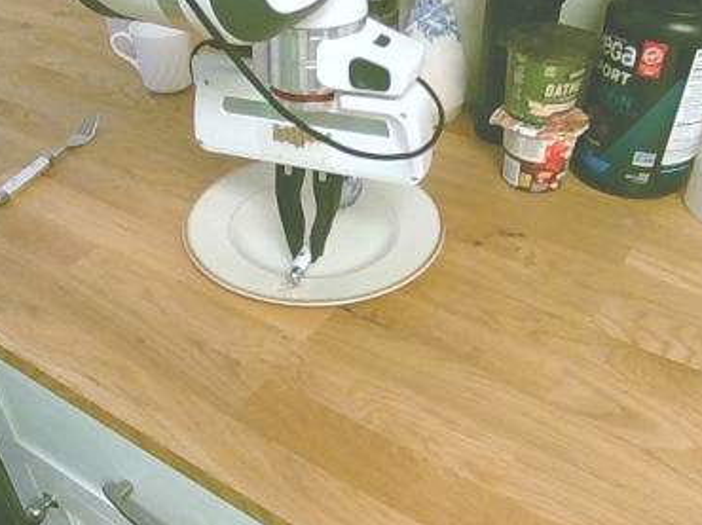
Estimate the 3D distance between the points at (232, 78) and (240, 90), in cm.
1.1
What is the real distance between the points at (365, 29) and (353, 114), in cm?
6.3
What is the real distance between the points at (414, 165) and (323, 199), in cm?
9.3
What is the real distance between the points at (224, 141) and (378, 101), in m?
0.15
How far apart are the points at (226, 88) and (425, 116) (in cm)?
16.1
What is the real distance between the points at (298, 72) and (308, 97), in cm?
2.7
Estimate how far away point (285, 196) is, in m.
0.65
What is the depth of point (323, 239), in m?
0.66
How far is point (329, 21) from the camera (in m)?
0.52
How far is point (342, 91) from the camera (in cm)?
55.6
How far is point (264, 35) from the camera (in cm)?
45.9
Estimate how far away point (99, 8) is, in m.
0.51
